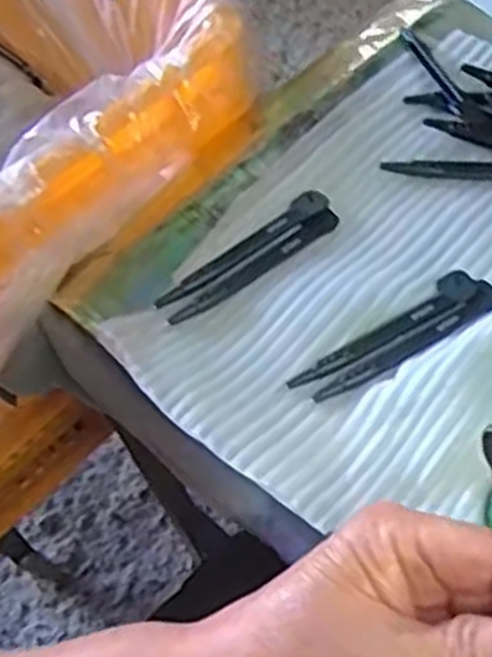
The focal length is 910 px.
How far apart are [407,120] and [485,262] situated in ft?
0.305

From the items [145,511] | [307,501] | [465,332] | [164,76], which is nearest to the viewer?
[307,501]

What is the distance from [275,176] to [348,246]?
0.177 feet

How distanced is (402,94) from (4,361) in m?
0.244

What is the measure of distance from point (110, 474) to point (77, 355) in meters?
0.551

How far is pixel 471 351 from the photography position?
383 mm

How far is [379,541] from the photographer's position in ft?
0.877

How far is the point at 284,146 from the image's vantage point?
46.9 centimetres

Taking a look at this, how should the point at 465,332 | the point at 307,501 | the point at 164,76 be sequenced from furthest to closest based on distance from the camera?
the point at 164,76, the point at 465,332, the point at 307,501

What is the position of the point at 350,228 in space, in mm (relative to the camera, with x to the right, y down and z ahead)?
(51, -48, 439)

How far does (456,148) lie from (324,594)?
0.270 metres

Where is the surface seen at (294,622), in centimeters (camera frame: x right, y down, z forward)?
(1.4, 8.3, 25.7)

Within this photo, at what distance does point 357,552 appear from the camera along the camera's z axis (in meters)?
0.267

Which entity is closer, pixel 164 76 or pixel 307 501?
pixel 307 501

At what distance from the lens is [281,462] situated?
0.368 m

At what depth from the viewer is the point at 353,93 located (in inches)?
19.01

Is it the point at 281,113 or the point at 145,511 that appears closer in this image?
the point at 281,113

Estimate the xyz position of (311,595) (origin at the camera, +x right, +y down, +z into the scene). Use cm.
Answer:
(1.9, 7.7, 26.2)

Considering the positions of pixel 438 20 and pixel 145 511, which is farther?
pixel 145 511

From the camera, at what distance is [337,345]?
402 millimetres

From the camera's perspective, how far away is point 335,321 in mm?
408

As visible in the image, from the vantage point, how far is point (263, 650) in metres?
0.259

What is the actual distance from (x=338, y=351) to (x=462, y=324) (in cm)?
5.6
